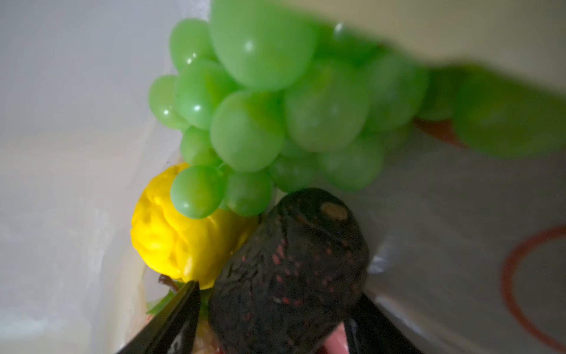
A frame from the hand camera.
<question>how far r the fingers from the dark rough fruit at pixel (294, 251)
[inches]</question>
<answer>About 1.7 inches from the dark rough fruit at pixel (294, 251).</answer>
